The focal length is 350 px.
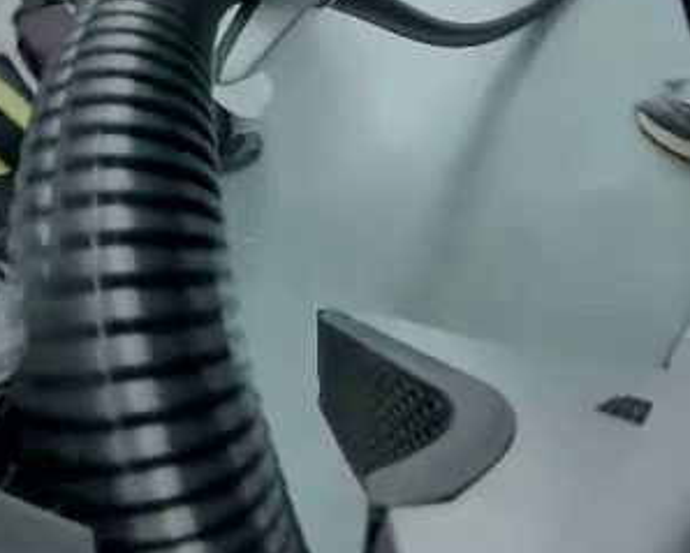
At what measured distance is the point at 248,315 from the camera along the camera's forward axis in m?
0.519

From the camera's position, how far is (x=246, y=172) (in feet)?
1.926

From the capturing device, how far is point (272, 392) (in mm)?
485

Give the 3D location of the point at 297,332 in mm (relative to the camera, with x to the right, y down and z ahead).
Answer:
(-62, 77, 504)

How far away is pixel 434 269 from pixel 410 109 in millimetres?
268

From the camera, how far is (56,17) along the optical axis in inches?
9.89

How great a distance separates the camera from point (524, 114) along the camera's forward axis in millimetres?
525

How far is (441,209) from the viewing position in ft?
1.697

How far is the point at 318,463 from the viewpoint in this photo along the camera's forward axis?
1.492 feet

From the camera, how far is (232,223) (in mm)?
564

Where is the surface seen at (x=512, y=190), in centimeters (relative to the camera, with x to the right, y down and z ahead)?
(24.0, -10.5, 50.4)

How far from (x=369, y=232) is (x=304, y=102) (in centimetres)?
29.0

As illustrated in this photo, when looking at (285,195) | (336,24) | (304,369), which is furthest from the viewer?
(336,24)

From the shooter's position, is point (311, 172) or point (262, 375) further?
point (311, 172)

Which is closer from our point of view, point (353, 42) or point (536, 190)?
point (536, 190)

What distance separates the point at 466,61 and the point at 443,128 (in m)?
0.154

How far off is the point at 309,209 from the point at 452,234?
0.211 meters
